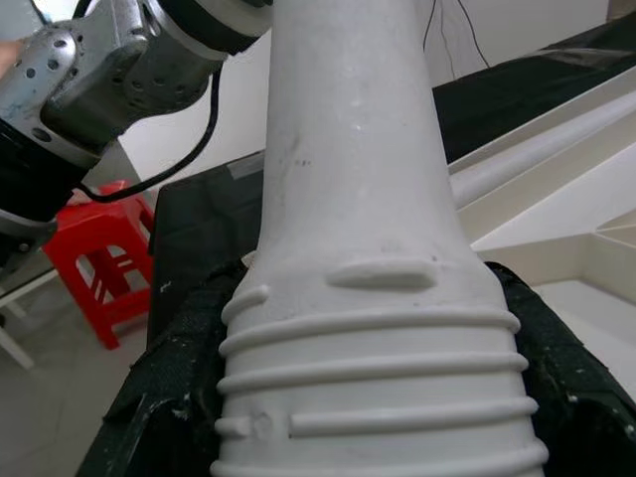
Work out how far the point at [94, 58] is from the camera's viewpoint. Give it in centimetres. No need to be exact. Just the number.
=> 19
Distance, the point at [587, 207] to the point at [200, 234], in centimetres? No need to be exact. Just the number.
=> 34
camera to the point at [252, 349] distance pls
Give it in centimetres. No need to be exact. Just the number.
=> 6
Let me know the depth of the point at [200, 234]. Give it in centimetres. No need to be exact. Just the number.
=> 41
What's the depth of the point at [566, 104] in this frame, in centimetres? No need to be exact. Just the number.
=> 37
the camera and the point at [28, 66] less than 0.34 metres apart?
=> Yes.
